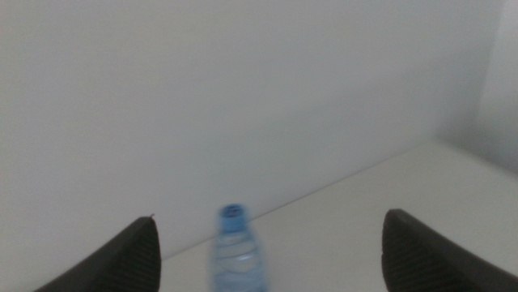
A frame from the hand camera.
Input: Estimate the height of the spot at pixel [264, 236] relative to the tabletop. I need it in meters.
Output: 0.000 meters.
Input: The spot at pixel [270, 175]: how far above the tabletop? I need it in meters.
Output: 0.064 meters.
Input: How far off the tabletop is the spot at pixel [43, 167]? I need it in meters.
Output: 0.208 meters.
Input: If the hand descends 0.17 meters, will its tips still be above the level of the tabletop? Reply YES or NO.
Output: YES.
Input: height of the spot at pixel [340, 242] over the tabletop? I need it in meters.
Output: 0.000 meters.
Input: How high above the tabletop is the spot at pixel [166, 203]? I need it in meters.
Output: 0.090 meters.
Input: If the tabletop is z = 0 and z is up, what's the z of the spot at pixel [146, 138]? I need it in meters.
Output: 0.201 meters.
